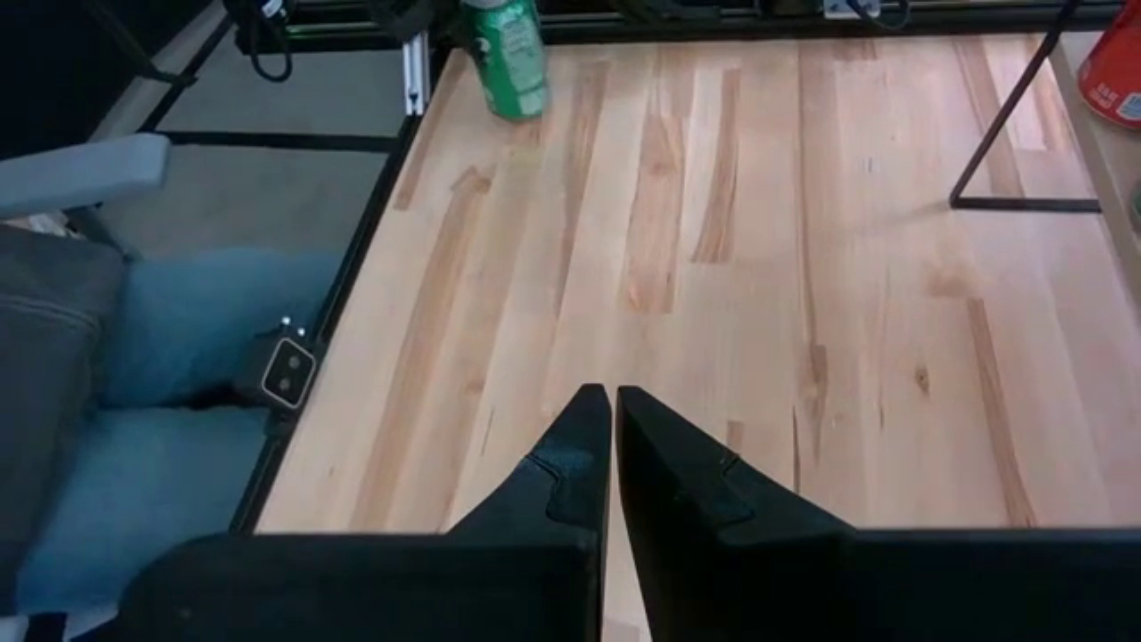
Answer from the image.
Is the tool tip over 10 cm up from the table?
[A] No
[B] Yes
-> [B]
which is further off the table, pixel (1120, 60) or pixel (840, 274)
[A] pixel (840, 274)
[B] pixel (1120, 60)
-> [B]
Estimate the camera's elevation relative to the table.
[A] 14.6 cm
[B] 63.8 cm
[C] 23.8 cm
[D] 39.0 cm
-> [D]
